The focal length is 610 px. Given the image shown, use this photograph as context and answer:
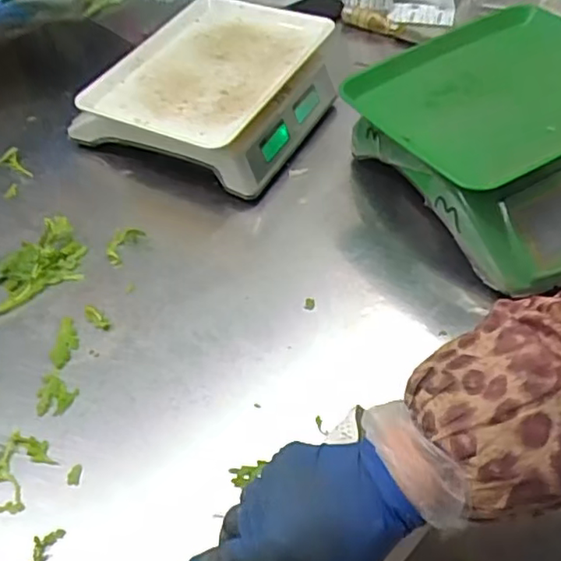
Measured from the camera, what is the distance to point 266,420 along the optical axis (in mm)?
528

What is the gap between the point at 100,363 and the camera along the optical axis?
1.886 feet

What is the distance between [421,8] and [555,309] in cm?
73.6

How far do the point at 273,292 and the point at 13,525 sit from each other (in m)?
0.31

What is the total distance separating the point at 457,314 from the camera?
23.45 inches

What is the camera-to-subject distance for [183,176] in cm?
71.9

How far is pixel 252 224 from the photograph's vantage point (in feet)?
2.29

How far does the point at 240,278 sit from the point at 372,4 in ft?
1.74

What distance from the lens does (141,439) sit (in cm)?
52.4

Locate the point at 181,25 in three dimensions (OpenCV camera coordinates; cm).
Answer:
(-12.7, -32.6, 78.4)

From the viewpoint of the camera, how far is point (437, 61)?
0.67 meters

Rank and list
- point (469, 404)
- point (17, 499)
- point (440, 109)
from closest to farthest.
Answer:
1. point (469, 404)
2. point (17, 499)
3. point (440, 109)

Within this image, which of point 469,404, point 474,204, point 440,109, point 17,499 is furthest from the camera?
point 440,109

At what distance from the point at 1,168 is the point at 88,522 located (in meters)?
0.47

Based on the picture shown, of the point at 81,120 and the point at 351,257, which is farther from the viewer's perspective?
the point at 81,120

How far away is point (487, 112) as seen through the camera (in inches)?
25.48

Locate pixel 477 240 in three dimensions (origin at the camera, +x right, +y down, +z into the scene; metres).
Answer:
(0.188, -0.038, 0.584)

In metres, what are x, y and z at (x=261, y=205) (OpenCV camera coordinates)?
(-0.022, -0.087, 0.704)

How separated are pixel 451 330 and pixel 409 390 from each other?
222mm

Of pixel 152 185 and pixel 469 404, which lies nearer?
pixel 469 404

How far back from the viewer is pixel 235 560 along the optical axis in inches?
14.46

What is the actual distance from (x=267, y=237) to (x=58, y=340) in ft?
0.80
